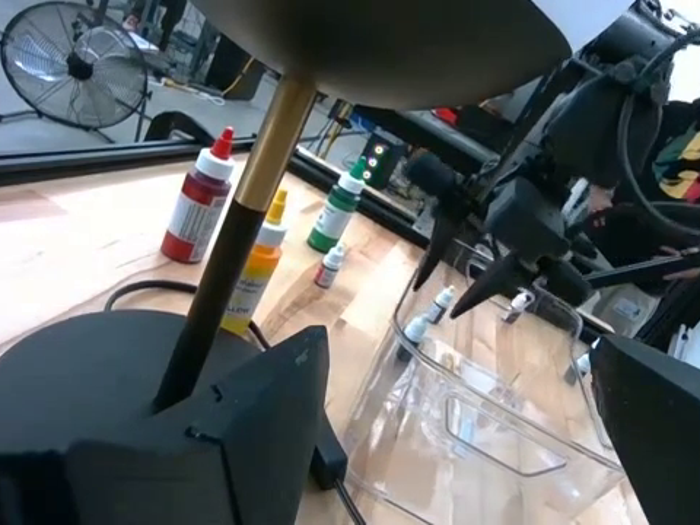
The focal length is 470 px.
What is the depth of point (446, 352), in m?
0.45
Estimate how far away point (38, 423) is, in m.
0.20
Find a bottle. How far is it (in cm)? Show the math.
Location: (206, 187)
Edges: (179, 262), (228, 127)
Apparent size = sqrt((228 - 179)**2 + (262 - 127)**2) = 144 px
True size ~ 12.6 cm
Distance from the camera = focal length * true size / apparent size = 470 * 12.6 / 144 = 41.1 cm
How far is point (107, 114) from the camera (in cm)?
175.0
